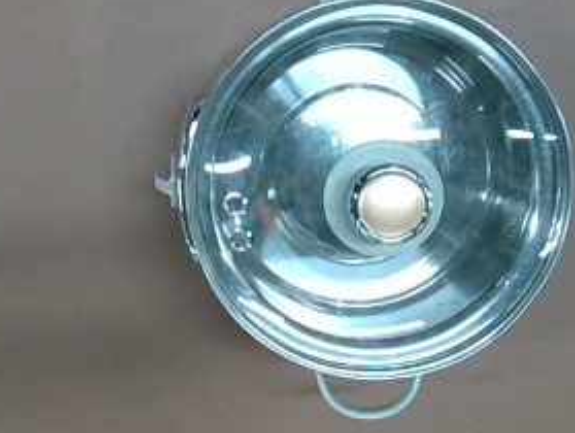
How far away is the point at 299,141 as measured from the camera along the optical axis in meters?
0.586

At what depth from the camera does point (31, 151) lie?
0.620m

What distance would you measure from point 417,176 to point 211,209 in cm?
14.0

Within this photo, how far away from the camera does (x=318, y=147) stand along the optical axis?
1.932 ft

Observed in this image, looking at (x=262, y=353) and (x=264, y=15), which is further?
(x=262, y=353)

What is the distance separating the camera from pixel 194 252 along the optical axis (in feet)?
1.715

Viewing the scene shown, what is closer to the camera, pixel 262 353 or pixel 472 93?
pixel 472 93

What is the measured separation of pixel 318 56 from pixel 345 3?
72mm

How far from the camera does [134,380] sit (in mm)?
653

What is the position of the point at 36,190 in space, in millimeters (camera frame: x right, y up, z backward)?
(-201, 21, -625)

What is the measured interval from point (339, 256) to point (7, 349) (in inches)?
11.17

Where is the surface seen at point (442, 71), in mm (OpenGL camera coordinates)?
(106, 101, -557)

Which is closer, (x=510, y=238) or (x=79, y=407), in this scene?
(x=510, y=238)

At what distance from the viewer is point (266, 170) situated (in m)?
0.582

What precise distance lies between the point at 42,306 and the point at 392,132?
31.1cm

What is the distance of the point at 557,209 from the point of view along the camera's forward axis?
0.531m

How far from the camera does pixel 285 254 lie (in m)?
0.584

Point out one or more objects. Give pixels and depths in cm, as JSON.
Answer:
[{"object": "pot", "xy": [380, 209], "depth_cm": 45.8}]
